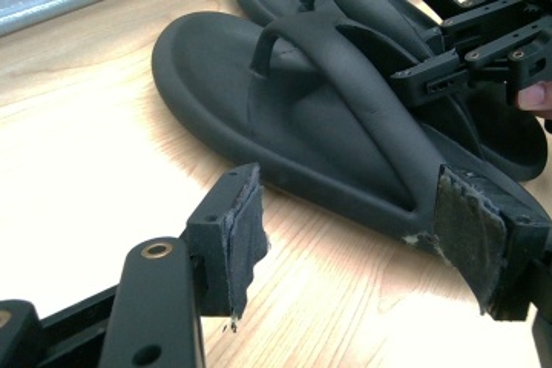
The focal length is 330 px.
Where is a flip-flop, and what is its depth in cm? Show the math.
Location: (278, 94)
Edge pixels: (160, 37), (534, 199)
Apparent span = √((534 - 160)² + (199 - 37)²) = 408 px
Real span ≈ 25.5 cm
Depth = focal length × real span / apparent span = 330 × 25.5 / 408 = 20.6 cm
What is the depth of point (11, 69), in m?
0.169
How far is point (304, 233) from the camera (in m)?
0.188
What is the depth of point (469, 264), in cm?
8.9
